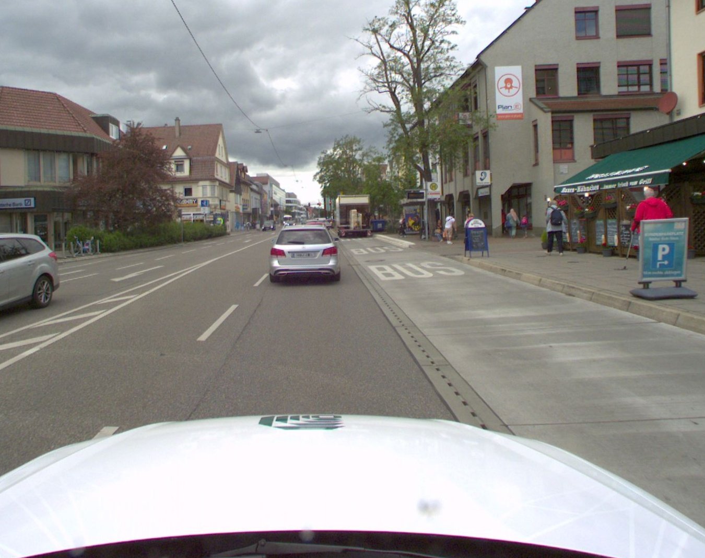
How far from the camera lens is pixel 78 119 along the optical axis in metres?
35.3

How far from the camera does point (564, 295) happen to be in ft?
31.2

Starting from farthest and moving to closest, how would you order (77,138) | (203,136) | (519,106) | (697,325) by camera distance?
(203,136) → (77,138) → (519,106) → (697,325)

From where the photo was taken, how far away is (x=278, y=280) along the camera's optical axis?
1287 cm

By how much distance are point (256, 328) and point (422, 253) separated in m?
13.6

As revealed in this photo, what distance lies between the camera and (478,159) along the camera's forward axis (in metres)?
32.8

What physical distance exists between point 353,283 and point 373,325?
194 inches

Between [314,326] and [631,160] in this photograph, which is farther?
[631,160]

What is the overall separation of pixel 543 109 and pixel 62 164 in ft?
104

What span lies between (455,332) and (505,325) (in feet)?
2.54

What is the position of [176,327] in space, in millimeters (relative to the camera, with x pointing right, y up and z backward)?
(-2644, -711, -7366)

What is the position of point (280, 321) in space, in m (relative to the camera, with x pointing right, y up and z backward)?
(-1.16, -0.64, -7.86)

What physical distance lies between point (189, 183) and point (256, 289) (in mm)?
56253

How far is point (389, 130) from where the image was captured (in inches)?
1133

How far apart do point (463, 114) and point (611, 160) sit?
53.5 ft

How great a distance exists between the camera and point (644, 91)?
29554 millimetres

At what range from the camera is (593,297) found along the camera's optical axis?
901 cm

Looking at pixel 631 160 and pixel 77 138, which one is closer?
pixel 631 160

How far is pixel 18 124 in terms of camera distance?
102 feet

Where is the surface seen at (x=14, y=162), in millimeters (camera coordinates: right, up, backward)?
(-22735, 7597, -30881)

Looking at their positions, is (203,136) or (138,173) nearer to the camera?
(138,173)

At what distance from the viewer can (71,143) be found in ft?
109

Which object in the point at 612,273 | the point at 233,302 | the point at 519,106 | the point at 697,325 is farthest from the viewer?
the point at 519,106
